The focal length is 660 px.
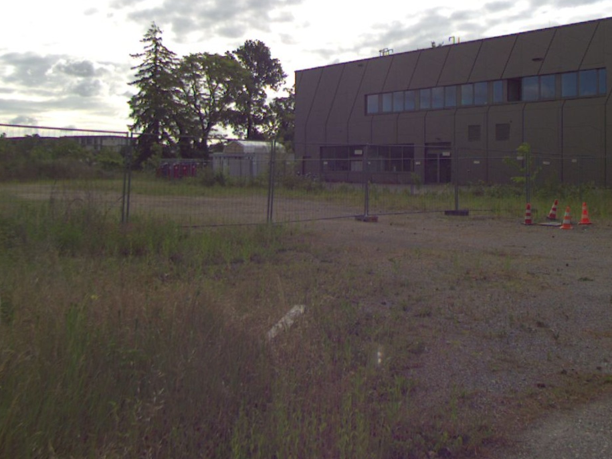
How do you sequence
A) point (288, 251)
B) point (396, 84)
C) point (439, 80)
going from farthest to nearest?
point (396, 84)
point (439, 80)
point (288, 251)

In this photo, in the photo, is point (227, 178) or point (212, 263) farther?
point (227, 178)

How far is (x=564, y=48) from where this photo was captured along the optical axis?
134ft

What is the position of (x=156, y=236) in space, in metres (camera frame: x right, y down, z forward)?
(-2.50, 0.10, 11.17)

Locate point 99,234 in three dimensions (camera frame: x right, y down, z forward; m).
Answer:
(-3.57, 0.07, 11.47)

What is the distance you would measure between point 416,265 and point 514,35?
37.9 meters

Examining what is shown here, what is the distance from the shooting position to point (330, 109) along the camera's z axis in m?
56.9

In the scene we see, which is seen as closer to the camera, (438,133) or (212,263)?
(212,263)

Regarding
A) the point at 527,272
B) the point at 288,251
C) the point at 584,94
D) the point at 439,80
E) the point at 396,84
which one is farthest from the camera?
the point at 396,84

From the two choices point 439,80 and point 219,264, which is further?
point 439,80

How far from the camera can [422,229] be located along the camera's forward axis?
50.6ft

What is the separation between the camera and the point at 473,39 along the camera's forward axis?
45.6m

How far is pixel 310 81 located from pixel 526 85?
65.7ft

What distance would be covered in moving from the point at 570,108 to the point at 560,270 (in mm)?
34784

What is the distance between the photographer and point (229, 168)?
174 ft

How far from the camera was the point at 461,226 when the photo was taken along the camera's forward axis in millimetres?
15888

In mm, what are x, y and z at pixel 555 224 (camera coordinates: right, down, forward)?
(6056, -135, 16308)

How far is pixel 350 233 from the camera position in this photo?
1419 centimetres

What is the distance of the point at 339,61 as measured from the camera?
55608 millimetres

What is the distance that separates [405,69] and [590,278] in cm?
4335

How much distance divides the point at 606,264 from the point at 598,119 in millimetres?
32916

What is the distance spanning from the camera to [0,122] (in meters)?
11.4

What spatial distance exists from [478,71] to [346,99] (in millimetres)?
12918
